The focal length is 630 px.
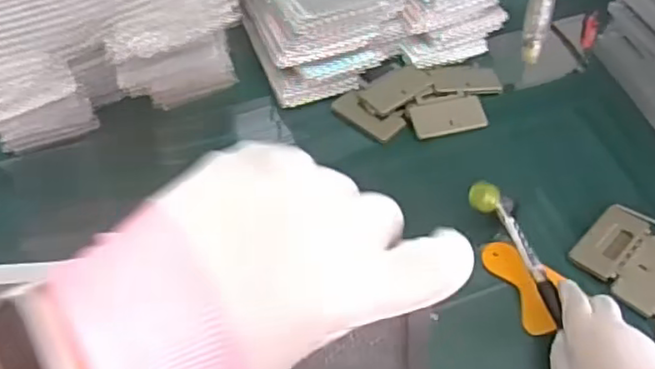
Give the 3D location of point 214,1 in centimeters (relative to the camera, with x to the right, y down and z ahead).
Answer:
(-10.7, -17.4, 59.6)

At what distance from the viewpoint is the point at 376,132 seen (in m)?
0.73

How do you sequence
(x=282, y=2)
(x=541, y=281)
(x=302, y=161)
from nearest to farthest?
(x=302, y=161)
(x=541, y=281)
(x=282, y=2)

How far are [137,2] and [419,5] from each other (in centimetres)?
33.6

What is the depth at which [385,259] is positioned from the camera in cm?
23.3

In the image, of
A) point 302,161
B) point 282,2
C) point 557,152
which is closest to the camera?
point 302,161

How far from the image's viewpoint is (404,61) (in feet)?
2.65

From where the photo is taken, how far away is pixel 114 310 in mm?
222

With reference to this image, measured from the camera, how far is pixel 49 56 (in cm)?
59.0

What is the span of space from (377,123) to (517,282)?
0.799ft

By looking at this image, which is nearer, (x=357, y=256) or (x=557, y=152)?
(x=357, y=256)

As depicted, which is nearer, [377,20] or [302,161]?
[302,161]

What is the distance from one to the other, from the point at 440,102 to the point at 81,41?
1.294 ft

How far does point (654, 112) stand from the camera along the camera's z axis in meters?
0.72

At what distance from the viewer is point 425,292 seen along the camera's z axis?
229 millimetres

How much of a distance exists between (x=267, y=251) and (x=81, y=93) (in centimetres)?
59.3

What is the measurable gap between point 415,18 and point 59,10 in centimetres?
40.3

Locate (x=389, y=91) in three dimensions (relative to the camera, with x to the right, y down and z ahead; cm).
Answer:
(7.4, -11.1, 75.1)

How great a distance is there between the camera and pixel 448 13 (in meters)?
0.76

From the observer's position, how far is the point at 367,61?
29.65 inches

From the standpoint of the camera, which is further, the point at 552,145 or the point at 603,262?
the point at 552,145

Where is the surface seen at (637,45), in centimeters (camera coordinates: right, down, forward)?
(35.6, -15.9, 71.8)

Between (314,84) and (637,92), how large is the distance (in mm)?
384
